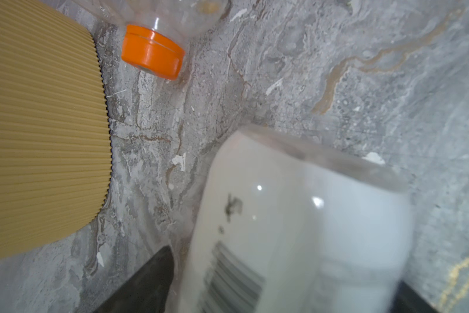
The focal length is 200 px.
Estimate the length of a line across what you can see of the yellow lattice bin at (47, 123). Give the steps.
Actual size ≈ 17.8 cm
Edge pixels: (48, 6), (48, 243)
Size in pixels = 243 − 6 = 237 px
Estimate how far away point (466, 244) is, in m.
0.082
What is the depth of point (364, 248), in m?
0.079
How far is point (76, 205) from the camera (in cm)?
14.8
